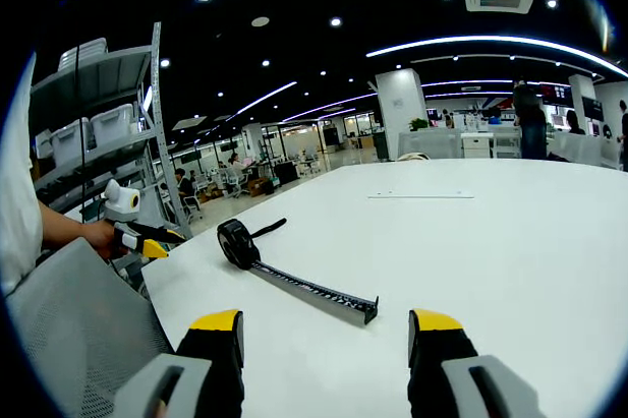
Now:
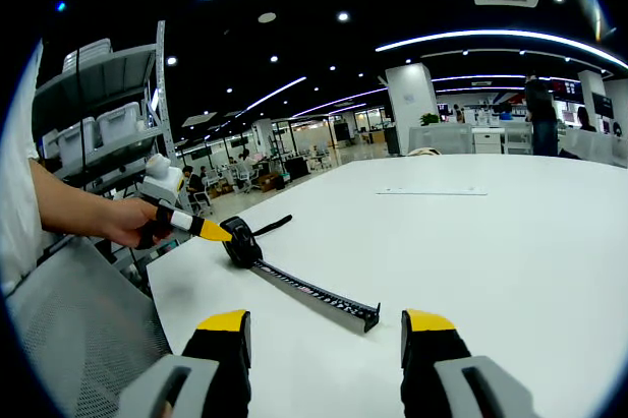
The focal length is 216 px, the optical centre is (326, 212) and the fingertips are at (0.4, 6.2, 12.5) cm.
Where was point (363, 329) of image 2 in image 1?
[363, 321]
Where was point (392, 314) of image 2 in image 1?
[390, 307]
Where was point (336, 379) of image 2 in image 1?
[336, 374]
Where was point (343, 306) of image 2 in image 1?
[343, 301]
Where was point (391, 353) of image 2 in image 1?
[392, 347]
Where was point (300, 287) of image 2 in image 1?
[300, 285]
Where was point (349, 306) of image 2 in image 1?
[349, 301]
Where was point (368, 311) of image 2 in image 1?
[367, 305]
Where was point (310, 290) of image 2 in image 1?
[310, 288]
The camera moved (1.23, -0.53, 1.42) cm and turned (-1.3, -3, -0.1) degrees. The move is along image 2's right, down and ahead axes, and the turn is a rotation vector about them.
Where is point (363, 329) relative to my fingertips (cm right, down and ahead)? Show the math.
Same point in image 1: (363, 321)
Lens distortion: too large to triangulate
Depth ~ 18.1 cm
Right of the camera ~ 3.5 cm
Down from the camera ~ 11.0 cm
Offset = (right, down, depth) - fingertips = (3.5, 11.0, 18.1) - (0.4, 6.2, 12.5) = (3.1, 4.8, 5.6) cm
Would closing now pinch that exact spot? no
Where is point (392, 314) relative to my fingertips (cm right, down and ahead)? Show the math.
Same point in image 1: (390, 307)
Lens distortion: too large to triangulate
Depth ~ 19.8 cm
Right of the camera ~ 6.8 cm
Down from the camera ~ 10.5 cm
Offset = (right, down, depth) - fingertips = (6.8, 10.5, 19.8) - (0.4, 6.2, 12.5) = (6.4, 4.3, 7.3) cm
Would closing now pinch that exact spot? no
